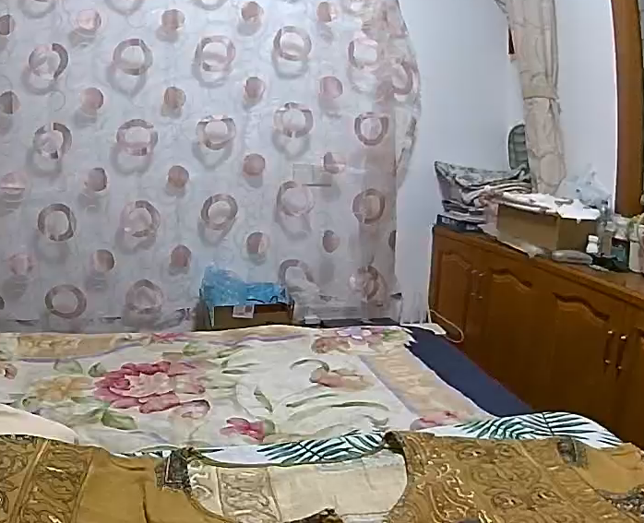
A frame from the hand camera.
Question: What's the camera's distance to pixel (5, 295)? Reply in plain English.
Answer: The estimated depth of pixel (5, 295) from the camera is 6.6 feet.

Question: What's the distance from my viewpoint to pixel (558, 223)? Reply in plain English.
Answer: Measured from the camera, pixel (558, 223) is 6.2 feet away.

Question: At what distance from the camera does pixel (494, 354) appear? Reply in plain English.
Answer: Seen from the camera, pixel (494, 354) lies at a depth of 7.1 feet.

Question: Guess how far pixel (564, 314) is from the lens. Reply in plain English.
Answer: The z-distance from the camera to pixel (564, 314) is 5.9 feet.

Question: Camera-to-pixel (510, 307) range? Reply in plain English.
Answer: The camera is separated from pixel (510, 307) by 6.9 feet.

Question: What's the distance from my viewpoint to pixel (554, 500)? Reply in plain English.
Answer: In camera coordinates, pixel (554, 500) has a depth of 1.4 feet.

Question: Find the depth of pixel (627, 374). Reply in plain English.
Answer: In this image, the depth of pixel (627, 374) is roughly 5.0 feet.

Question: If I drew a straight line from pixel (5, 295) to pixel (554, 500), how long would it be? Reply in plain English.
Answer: Pixel (554, 500) lies at a distance from pixel (5, 295) of about 7.0 feet.

